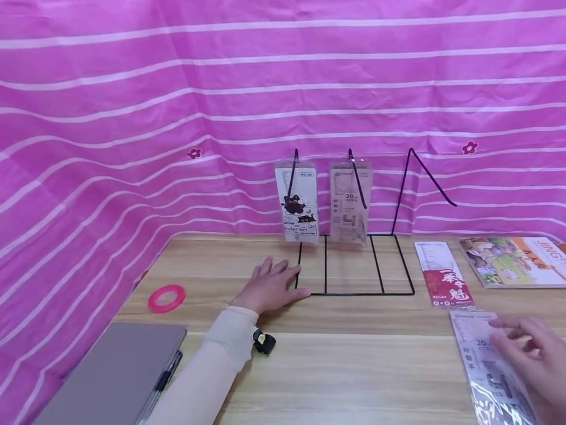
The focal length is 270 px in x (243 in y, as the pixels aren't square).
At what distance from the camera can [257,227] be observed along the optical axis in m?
0.746

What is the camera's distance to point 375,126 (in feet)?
1.745

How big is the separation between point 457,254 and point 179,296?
64.2 cm

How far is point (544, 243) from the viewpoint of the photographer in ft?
1.994

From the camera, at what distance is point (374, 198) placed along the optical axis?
65.5 centimetres

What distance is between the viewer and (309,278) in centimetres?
61.8

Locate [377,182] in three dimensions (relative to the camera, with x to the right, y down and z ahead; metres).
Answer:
(0.230, -0.081, 0.642)

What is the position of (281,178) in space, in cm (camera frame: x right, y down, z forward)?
(-0.2, -7.5, 55.2)

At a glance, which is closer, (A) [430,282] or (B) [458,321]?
(B) [458,321]

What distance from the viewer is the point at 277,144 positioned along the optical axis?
573 millimetres

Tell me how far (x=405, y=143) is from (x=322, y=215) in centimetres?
26.5

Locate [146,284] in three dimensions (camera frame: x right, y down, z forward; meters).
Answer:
(-0.292, 0.173, 0.645)

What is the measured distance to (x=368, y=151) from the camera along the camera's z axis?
0.568 meters

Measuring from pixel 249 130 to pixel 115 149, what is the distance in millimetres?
228

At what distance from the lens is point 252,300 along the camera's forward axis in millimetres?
486

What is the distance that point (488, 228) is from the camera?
0.665 metres

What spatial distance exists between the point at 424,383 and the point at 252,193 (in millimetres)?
530

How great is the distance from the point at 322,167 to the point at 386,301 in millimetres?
346

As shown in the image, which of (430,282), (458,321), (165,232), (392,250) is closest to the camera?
(458,321)

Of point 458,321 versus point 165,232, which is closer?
point 458,321

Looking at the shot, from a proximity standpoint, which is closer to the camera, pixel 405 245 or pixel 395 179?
pixel 395 179

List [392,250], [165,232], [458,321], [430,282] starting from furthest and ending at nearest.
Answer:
[165,232] → [392,250] → [430,282] → [458,321]

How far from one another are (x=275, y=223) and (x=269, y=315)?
0.252 metres
